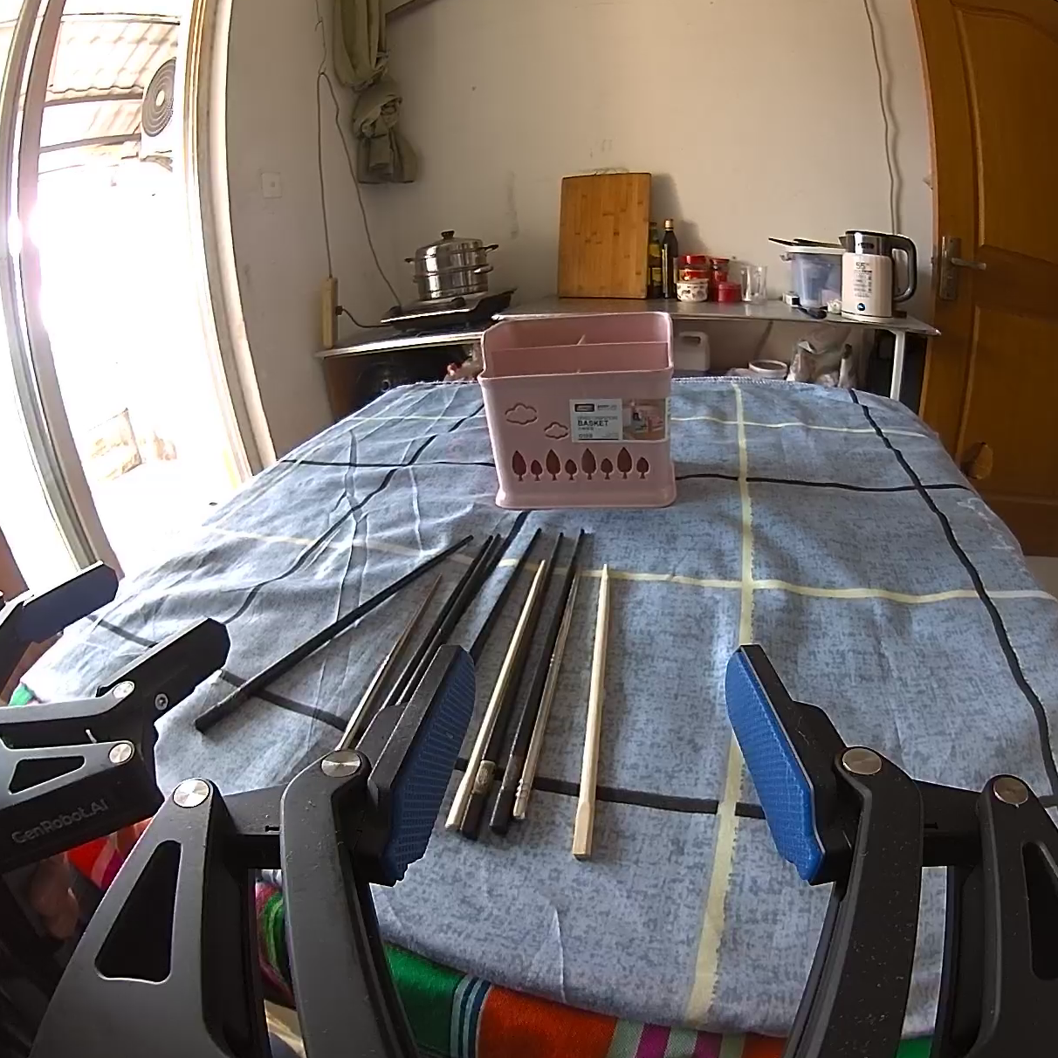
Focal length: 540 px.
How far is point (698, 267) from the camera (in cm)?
155.5
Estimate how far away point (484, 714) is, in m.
0.247
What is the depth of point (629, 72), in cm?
132.2
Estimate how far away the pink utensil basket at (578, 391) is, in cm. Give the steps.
Real span ≈ 13.8 cm
Opposite edges: (486, 414), (668, 409)
Span in the image = √((668 − 486)² + (414 − 409)²) = 182 px
Distance from the camera = focal length × real span / span in the image = 540 × 13.8 / 182 = 40.9 cm
